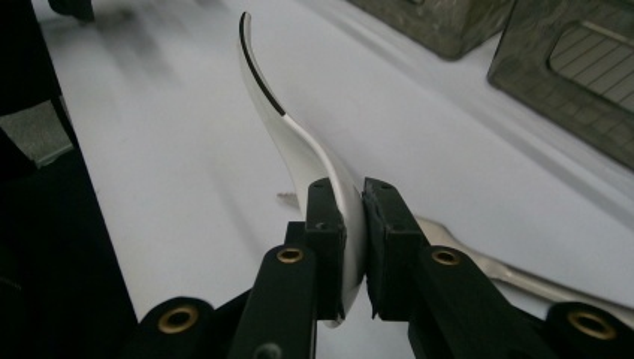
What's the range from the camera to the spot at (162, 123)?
From the lens, the spot at (162, 123) is about 0.257 m away.
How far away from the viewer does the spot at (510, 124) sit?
From where the picture was taken, the spot at (510, 124) is about 0.206 m away.
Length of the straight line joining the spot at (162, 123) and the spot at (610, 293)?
Between the spot at (162, 123) and the spot at (610, 293), the distance is 0.295 m.
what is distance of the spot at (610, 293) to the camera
The z-distance from the camera to the spot at (610, 293) is 0.148 m.
